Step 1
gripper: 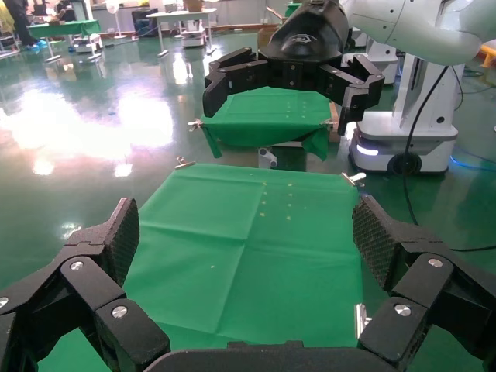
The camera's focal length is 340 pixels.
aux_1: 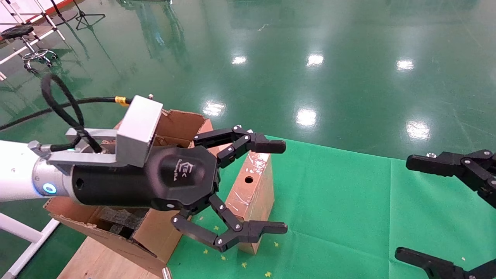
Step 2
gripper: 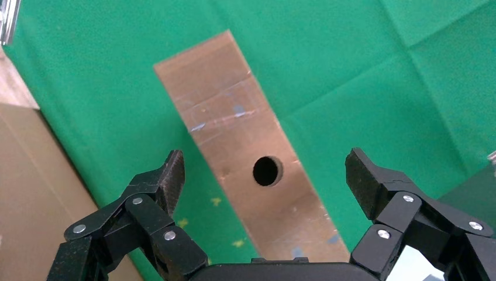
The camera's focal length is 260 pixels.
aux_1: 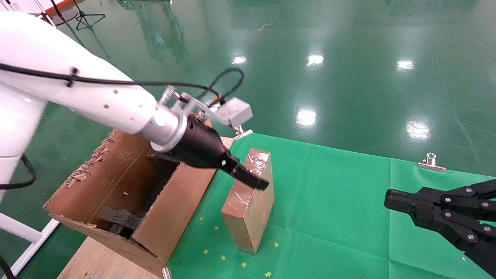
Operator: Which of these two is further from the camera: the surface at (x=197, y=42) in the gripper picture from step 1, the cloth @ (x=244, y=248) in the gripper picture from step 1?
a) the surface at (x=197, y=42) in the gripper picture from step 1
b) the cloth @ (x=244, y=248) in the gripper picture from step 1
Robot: a
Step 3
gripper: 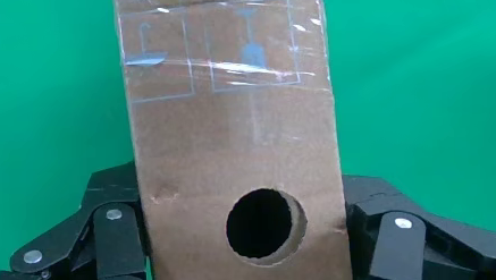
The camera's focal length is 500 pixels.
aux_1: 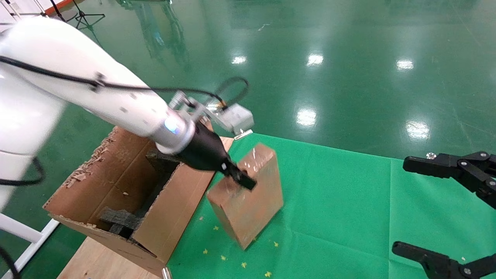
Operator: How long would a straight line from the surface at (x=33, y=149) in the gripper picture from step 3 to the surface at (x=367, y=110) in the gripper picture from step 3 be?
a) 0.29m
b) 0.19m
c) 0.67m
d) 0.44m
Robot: a
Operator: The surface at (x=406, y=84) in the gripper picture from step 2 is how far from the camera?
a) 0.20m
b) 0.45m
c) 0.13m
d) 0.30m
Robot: b
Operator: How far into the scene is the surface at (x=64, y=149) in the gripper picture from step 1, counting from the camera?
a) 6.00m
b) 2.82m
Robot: b
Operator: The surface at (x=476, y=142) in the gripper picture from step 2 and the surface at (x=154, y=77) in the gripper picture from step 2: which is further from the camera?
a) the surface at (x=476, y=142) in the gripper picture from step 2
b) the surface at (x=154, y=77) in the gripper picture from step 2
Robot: a
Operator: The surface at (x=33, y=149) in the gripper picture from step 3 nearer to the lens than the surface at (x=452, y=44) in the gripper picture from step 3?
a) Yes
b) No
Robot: a
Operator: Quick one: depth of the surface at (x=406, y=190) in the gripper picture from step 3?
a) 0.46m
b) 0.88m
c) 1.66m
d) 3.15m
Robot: a
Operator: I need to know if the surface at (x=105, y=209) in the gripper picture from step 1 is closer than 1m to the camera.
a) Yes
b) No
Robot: b
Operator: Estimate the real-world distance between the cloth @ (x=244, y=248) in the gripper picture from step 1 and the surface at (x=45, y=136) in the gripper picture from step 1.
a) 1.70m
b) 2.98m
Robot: b
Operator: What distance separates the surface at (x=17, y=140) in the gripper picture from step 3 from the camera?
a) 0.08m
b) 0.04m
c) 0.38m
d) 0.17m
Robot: c
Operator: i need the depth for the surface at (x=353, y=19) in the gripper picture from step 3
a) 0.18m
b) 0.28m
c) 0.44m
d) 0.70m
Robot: c
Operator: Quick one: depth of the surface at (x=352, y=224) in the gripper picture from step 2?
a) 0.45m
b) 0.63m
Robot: a
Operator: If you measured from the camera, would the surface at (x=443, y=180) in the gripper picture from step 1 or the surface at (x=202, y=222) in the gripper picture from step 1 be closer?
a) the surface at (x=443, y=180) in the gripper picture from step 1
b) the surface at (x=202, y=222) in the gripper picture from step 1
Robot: b
